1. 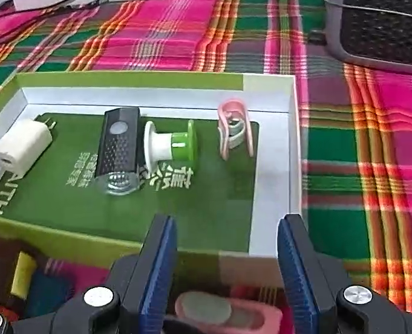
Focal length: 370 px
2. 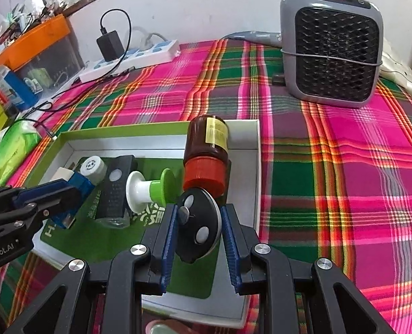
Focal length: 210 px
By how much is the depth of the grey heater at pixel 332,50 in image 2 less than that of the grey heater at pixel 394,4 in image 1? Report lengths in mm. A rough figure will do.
108 mm
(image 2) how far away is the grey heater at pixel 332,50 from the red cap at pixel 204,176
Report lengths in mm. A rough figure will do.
about 175 mm
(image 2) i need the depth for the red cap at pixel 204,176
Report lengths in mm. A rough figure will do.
about 124 mm
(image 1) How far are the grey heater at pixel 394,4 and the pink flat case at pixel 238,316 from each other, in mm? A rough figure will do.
about 266 mm
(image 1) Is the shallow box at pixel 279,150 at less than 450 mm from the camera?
yep
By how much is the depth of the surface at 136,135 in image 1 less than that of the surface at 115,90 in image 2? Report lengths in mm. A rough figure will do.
89 mm
